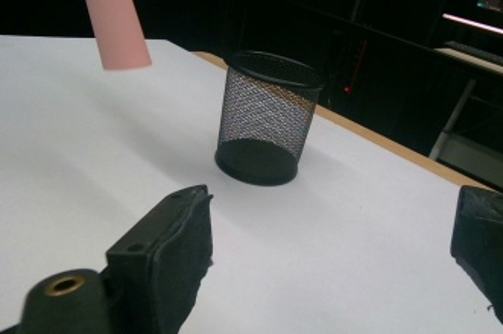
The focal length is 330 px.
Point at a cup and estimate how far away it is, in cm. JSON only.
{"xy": [266, 117], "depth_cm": 27.2}
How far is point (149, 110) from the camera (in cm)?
37.5
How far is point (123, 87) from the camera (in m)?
0.41
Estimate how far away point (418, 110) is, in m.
1.69
